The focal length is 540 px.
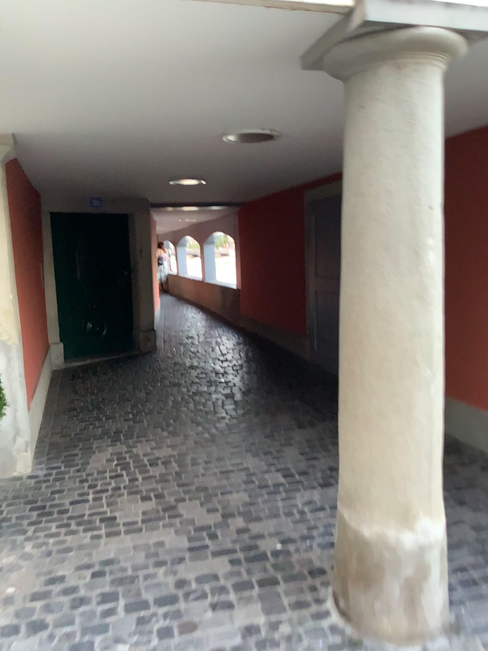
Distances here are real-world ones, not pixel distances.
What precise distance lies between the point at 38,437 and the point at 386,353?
3121 mm

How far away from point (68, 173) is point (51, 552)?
10.1 ft

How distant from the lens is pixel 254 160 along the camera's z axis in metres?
4.55

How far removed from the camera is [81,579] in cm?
239

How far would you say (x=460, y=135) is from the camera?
3.74m

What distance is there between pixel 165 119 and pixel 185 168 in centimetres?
182

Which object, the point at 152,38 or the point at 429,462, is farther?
the point at 429,462

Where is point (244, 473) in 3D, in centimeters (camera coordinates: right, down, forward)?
(1, 98, 343)

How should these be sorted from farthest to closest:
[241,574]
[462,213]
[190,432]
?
[190,432]
[462,213]
[241,574]

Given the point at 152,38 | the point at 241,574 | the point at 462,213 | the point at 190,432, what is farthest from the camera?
the point at 190,432

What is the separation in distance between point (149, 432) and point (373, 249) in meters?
2.84

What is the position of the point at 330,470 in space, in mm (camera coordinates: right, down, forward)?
(561, 974, 3459)

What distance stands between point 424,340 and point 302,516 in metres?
1.46

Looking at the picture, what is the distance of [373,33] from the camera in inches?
68.5

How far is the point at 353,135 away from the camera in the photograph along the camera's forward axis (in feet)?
6.14

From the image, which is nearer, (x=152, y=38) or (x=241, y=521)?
(x=152, y=38)

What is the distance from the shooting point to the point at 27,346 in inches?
151

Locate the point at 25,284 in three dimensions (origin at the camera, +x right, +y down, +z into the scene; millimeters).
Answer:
(-1595, -246, 3957)

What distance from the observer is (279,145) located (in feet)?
12.9

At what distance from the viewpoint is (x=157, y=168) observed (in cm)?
465

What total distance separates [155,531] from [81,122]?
220 centimetres

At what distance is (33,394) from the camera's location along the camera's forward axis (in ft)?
13.2
